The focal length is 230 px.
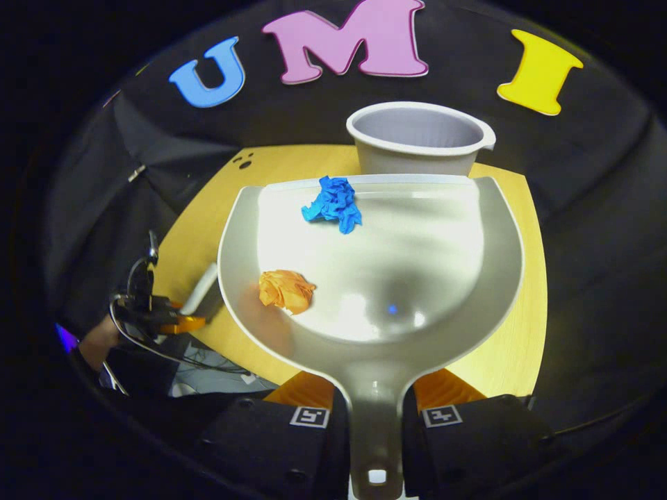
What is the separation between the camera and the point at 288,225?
0.160 metres

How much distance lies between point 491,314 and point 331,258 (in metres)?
0.107

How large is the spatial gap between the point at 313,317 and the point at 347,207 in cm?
8.7

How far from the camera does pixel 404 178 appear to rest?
144mm

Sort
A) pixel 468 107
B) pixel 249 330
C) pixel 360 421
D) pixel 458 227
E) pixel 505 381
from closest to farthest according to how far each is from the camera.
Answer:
pixel 360 421
pixel 249 330
pixel 458 227
pixel 505 381
pixel 468 107

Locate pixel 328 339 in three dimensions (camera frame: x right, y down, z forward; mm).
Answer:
(-5, 64, 129)

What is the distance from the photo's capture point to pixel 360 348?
12.0cm

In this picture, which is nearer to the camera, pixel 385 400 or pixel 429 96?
pixel 385 400

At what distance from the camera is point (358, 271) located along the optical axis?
0.143 m

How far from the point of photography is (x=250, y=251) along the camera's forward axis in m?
0.150

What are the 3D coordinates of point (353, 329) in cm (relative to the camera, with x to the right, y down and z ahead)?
(1.1, 5.6, 13.1)

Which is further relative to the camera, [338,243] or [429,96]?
[429,96]

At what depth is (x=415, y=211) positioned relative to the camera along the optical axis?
14.3 cm

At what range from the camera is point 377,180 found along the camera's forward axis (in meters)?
0.149

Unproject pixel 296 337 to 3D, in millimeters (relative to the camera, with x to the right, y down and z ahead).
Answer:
(-24, 58, 120)

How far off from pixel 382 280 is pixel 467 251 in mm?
63

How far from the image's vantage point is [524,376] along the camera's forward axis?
0.634 ft

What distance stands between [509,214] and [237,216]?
18.6cm

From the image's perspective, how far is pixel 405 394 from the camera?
0.074m

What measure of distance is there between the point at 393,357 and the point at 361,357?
0.018 metres

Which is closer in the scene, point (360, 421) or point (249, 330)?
point (360, 421)

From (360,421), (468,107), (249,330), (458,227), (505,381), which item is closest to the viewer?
(360,421)

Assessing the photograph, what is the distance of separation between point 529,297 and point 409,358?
333 mm
